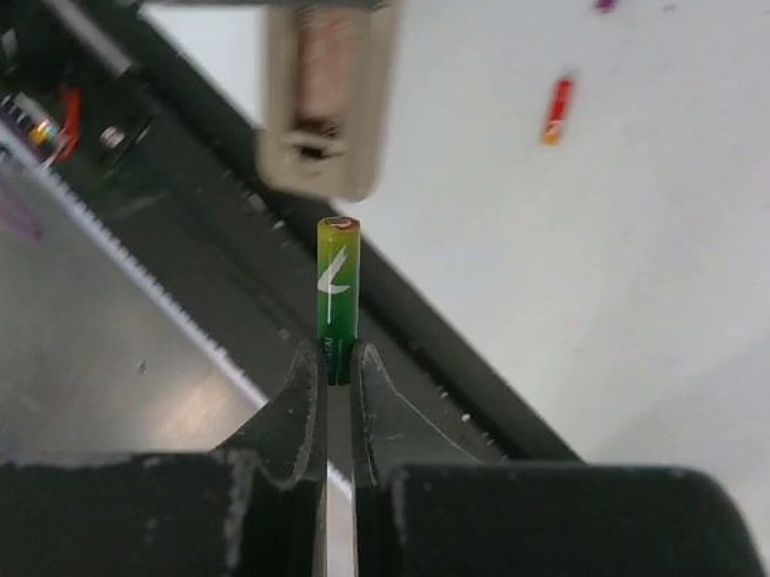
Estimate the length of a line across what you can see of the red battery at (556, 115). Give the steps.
Physical size ≈ 4.5 cm
Opposite edges: (549, 143), (567, 75)
Size in pixels = √((567 - 549)² + (143 - 75)²) = 70 px
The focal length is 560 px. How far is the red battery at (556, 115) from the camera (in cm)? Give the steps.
Distance = focal length · physical size / size in pixels = 560 · 4.5 / 70 = 36.0 cm
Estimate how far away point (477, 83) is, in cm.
39.0
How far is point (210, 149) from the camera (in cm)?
44.8
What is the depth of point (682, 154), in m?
0.369
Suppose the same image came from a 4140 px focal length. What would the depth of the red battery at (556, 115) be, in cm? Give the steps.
Distance = focal length · physical size / size in pixels = 4140 · 4.5 / 70 = 266.1 cm
